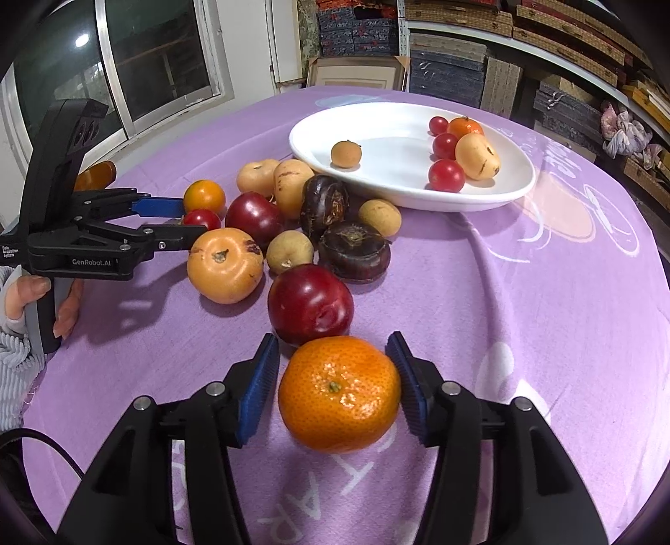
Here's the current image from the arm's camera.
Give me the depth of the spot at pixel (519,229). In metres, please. About 0.177 m.
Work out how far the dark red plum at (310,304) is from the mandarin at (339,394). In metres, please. About 0.041 m.
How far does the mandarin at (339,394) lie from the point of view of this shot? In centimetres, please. About 8.1 cm.
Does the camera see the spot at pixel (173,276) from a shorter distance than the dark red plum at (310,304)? No.
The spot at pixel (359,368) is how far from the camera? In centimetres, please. About 8.9 cm.
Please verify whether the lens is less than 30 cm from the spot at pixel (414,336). Yes.
